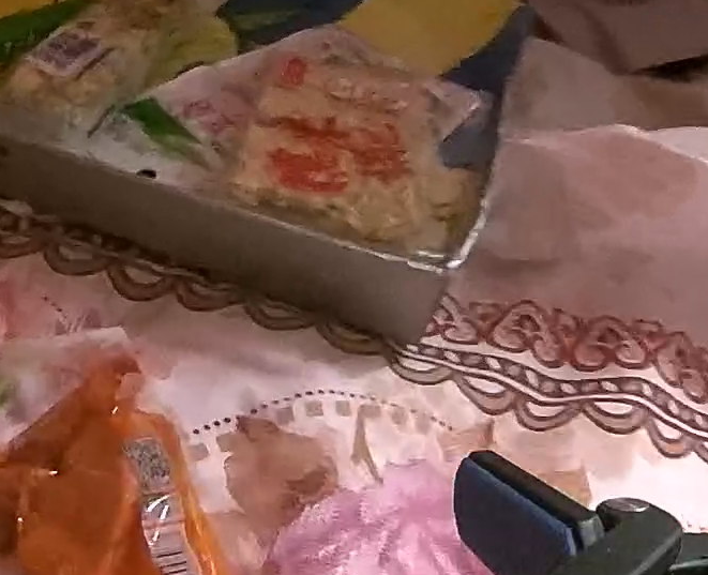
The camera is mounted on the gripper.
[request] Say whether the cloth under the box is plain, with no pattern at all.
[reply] No, it is patterned.
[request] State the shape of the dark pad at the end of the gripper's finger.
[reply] It is roughly rectangular with rounded corners.
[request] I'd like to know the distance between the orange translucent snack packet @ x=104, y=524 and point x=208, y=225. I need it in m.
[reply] 0.107
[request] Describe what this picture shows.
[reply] A shallow box holding clear packages with red print sits on a pinkish patterned cloth, with an orange packet at the lower left, something fluffy and pink at the bottom, and part of a black gripper at the lower right.
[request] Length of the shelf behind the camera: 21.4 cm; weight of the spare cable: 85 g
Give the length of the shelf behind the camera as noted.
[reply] The shelf behind the camera is 21.4 cm long.
